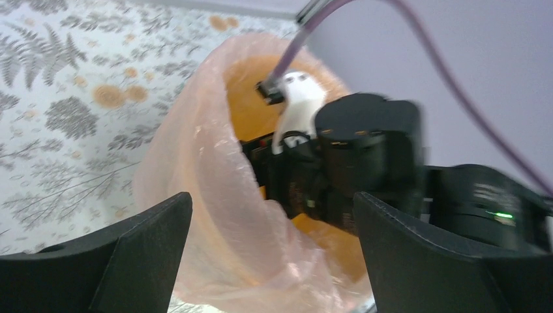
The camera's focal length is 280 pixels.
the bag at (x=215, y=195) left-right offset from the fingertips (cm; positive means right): -4
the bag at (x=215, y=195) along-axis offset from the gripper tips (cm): 2
